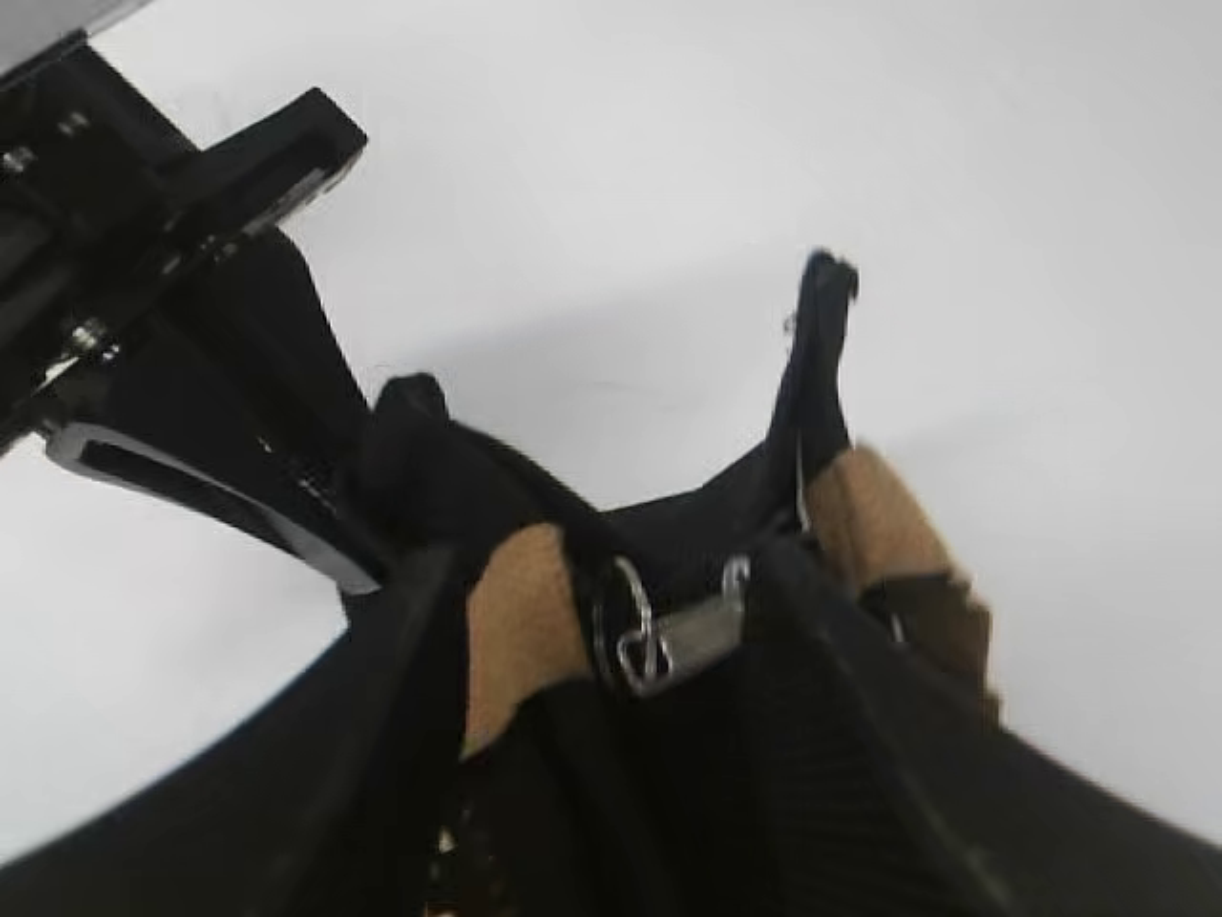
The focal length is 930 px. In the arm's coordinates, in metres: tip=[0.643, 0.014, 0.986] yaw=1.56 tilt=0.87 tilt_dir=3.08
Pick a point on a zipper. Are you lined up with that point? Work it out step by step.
Zipper: at (669, 633)
Where the gripper would land, going straight down: (593, 664)
Gap right in the image ~ 0.012 m
Gap up in the image ~ 0.005 m
Image right, in the arm's axes = (cos(yaw), sin(yaw)) = (cos(1.56), sin(1.56)) = (0.011, 1.000)
Image up, in the arm's axes = (-sin(yaw), cos(yaw)) = (-1.000, 0.011)
Move = gap right * image right + gap up * image up = 0.012 * (0.011, 1.000) + 0.005 * (-1.000, 0.011) = (-0.005, 0.012) m
Goal = tip + move = (0.643, 0.014) + (-0.005, 0.012) = (0.638, 0.026) m
Distance to move = sqrt((-0.005)**2 + 0.012**2) = 0.013 m
Lined up (within 0.02 m)? 0.013 < 0.02, so yes
